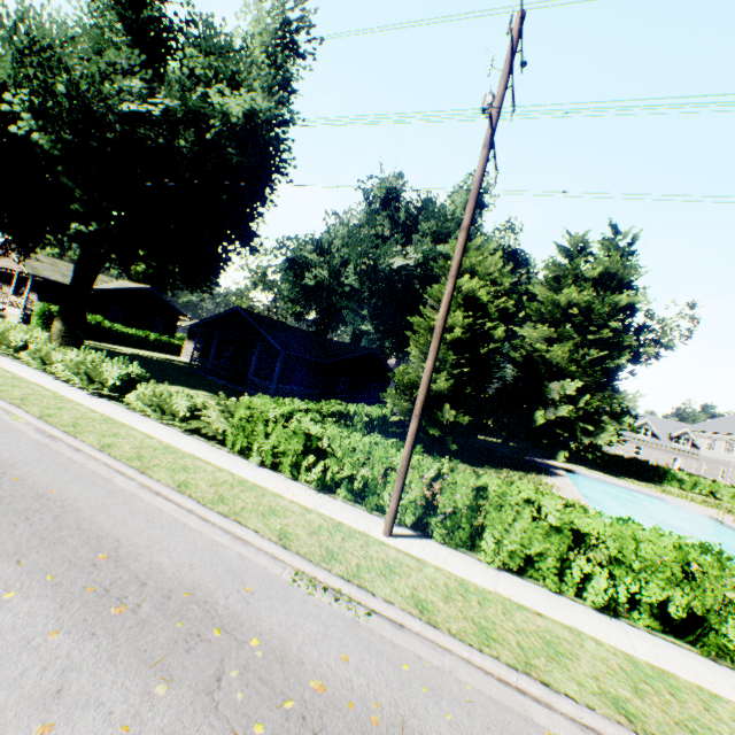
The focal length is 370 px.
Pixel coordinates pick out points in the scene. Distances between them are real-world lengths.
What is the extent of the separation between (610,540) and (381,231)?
3994 centimetres

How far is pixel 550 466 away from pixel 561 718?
28.1 meters

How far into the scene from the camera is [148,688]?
3.43 m

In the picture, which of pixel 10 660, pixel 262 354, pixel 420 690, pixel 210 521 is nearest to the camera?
pixel 10 660

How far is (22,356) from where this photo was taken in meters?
16.0

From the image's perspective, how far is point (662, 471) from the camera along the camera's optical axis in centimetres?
4022

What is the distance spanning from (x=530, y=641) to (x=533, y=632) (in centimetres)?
32

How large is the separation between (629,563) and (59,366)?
1944 centimetres

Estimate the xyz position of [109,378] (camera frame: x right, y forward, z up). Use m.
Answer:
(-9.67, 13.79, -0.41)

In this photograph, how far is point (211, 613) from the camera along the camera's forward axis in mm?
4566

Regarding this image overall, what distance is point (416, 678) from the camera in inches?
173

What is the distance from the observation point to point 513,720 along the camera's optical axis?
4.17 meters

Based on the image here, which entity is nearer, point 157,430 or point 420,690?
point 420,690

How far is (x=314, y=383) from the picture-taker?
96.0ft

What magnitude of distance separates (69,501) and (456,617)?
21.8ft

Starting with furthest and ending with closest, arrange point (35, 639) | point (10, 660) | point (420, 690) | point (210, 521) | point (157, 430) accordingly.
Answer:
1. point (157, 430)
2. point (210, 521)
3. point (420, 690)
4. point (35, 639)
5. point (10, 660)

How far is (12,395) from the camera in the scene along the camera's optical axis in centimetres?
1088

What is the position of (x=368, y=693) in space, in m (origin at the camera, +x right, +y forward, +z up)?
(0.01, 4.02, -3.56)

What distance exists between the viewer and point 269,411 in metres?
10.4

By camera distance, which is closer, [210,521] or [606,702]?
[606,702]

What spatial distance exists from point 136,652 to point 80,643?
54 centimetres

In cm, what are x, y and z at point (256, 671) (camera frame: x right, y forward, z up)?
(-118, 392, -324)

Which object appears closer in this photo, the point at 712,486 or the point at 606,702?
the point at 606,702
